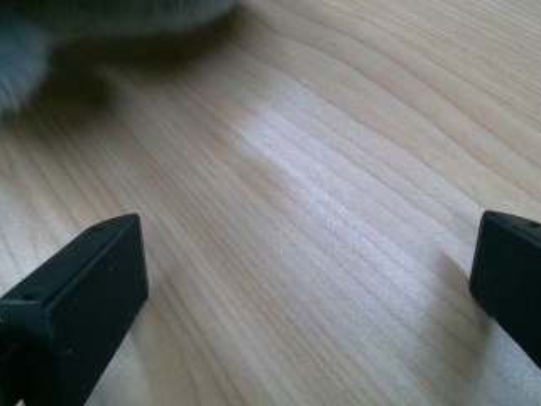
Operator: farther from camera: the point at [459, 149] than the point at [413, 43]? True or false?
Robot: false
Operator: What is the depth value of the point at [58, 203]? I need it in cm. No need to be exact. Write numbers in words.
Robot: eleven centimetres
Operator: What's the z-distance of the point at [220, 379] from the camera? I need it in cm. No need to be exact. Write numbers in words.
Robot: nine centimetres
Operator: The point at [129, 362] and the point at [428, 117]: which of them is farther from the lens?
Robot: the point at [428, 117]
